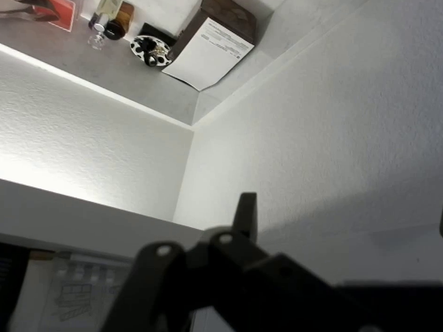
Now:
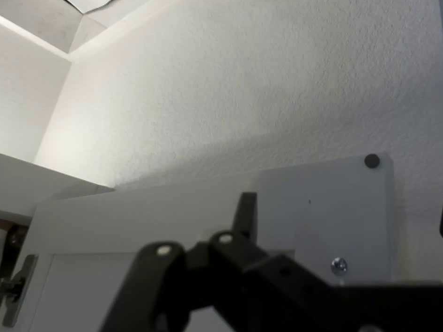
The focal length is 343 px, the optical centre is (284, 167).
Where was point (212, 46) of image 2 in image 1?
[310, 113]
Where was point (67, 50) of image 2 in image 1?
[190, 123]
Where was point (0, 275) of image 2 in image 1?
hidden
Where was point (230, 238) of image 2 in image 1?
on the gripper
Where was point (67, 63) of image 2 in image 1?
[191, 133]
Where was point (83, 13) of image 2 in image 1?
[199, 90]
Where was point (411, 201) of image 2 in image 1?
out of view
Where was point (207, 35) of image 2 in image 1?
[305, 104]
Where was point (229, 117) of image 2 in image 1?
[333, 176]
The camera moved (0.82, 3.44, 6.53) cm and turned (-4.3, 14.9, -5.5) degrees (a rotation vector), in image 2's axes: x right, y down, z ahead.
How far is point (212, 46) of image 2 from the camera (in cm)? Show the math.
Same point in image 1: (310, 113)
Lens distortion: small
With the camera's turn undone = (310, 113) rotated by (4.3, -14.9, 5.5) degrees = (226, 84)
Parallax in y = 84 − 46 = 38 px
Pixels from centre = 84 − 167 = -83 px
Depth = (focal length × move down − pixels from centre × move ahead) / parallax = (343 × 3.44 − (-83) × 6.53) / 38 = (1179.92 − (-541.99)) / 38 = 1721.91 / 38 = 45.3 cm
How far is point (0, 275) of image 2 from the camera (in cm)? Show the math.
Same point in image 1: hidden, so can't triangulate
Estimated depth ≈ 40.5 cm
